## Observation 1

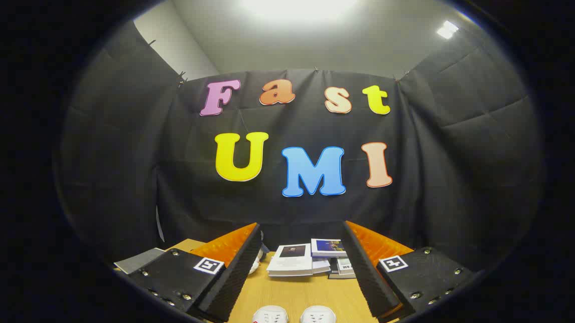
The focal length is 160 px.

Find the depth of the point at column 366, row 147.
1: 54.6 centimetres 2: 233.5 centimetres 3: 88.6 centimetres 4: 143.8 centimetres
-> 3
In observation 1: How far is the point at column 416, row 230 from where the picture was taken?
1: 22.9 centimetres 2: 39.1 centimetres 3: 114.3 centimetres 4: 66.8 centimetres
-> 4
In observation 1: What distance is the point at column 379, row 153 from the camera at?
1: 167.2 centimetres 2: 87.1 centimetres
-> 2
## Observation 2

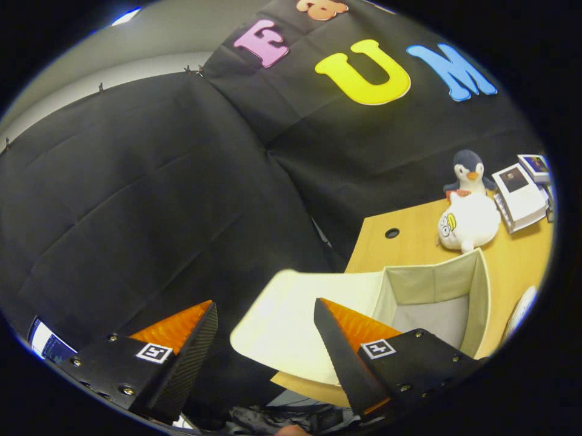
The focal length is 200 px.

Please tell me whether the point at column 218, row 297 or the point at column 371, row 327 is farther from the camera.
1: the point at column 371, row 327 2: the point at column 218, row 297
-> 2
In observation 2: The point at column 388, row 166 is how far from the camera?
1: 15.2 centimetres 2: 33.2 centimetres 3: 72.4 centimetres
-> 3
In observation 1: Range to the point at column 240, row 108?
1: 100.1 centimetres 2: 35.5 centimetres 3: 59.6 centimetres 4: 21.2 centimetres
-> 1
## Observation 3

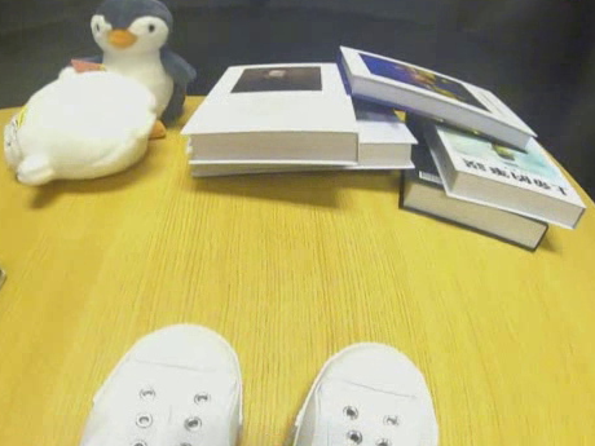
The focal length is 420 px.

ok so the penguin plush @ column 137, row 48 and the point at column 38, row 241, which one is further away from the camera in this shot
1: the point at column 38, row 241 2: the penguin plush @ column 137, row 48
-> 2
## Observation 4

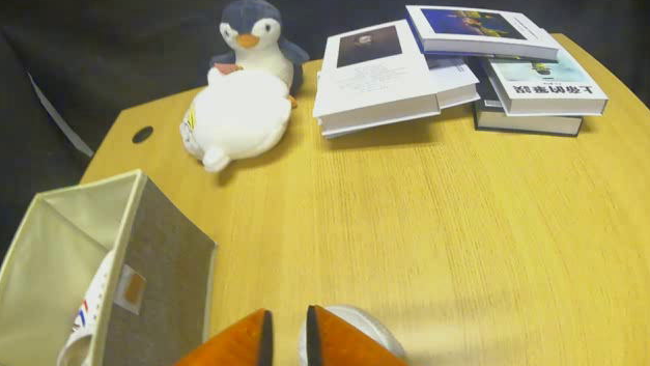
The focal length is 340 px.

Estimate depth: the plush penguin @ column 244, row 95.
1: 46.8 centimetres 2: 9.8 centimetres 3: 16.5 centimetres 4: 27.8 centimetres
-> 1
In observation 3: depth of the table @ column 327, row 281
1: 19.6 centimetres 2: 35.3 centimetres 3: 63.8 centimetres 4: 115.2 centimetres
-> 2
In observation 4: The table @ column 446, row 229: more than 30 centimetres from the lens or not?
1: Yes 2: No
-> 1
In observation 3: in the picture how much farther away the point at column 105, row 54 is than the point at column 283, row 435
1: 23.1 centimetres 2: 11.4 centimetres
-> 1
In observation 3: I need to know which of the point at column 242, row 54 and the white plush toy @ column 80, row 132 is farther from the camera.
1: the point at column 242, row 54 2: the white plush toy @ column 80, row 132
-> 1
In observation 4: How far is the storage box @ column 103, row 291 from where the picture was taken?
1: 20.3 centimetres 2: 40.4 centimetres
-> 1
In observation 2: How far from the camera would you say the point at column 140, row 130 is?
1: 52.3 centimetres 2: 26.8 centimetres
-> 1
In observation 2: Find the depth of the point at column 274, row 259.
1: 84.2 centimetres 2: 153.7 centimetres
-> 1
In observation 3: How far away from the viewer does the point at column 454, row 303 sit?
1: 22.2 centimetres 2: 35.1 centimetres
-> 2
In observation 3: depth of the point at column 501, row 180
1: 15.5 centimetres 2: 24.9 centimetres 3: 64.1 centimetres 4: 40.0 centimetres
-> 4
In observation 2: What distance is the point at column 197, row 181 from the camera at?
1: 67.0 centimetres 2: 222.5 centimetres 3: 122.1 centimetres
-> 1
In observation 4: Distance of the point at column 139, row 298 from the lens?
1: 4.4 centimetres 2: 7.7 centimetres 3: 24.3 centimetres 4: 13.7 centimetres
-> 3
